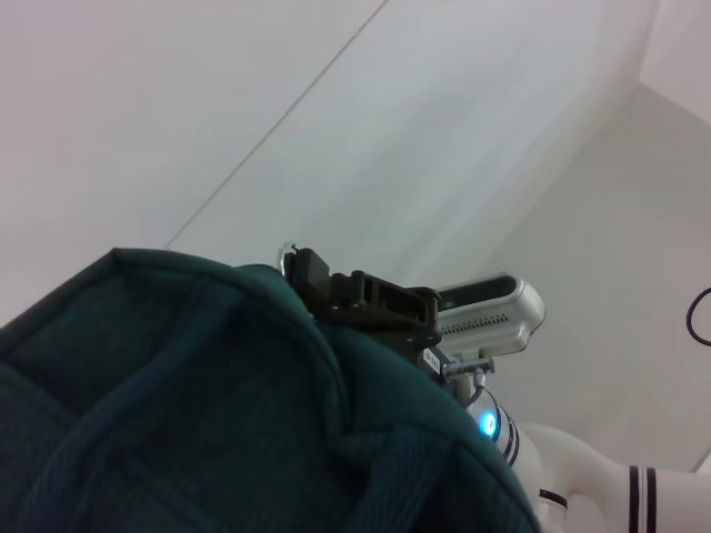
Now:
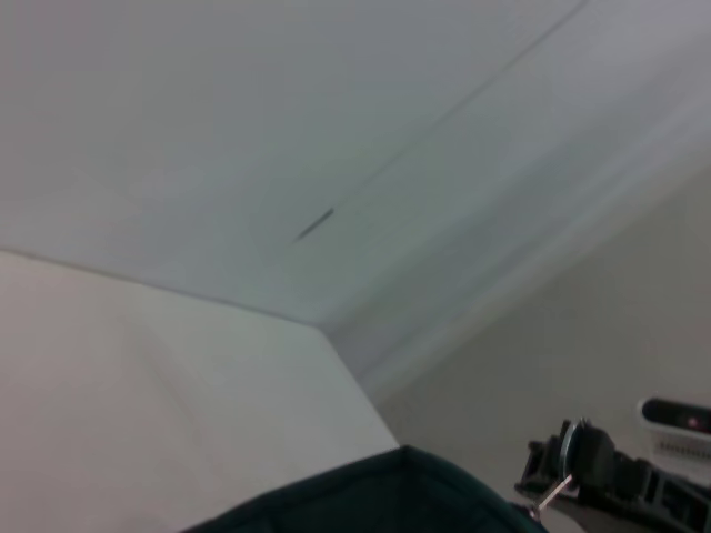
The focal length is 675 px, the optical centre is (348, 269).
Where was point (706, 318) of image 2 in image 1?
[555, 345]
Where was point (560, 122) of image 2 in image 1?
[366, 161]
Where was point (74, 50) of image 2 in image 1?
out of view
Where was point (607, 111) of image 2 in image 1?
[406, 152]
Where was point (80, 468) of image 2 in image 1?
out of view
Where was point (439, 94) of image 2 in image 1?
[243, 126]
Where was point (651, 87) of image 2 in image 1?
[438, 128]
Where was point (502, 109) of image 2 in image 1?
[307, 144]
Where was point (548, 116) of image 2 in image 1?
[352, 154]
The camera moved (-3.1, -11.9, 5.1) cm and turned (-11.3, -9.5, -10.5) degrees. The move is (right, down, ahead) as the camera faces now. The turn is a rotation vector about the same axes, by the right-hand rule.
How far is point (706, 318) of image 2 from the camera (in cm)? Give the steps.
Match in image 1: (555, 345)
Lens distortion: small
With the camera's turn undone = (555, 345) rotated by (11.3, 9.5, 10.5) degrees = (676, 262)
Disparity in y = 262 − 318 = -56 px
Pixels from centre = 262 − 269 = -7 px
Depth = (focal length × move down − pixels from centre × move ahead) ÷ disparity = (675 × (-11.9) − (-7) × 5.1) ÷ (-56) = (-8032.5 − (-35.7)) ÷ (-56) = -7996.8 ÷ (-56) = 142.8 cm
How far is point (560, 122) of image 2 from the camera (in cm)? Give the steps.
Match in image 1: (366, 161)
Lens distortion: small
With the camera's turn undone = (366, 161) rotated by (11.3, 9.5, 10.5) degrees = (517, 31)
Disparity in y = 31 − 122 = -91 px
Pixels from centre = 31 − 269 = -238 px
Depth = (focal length × move down − pixels from centre × move ahead) ÷ disparity = (675 × (-11.9) − (-238) × 5.1) ÷ (-91) = (-8032.5 − (-1213.8)) ÷ (-91) = -6818.7 ÷ (-91) = 74.9 cm
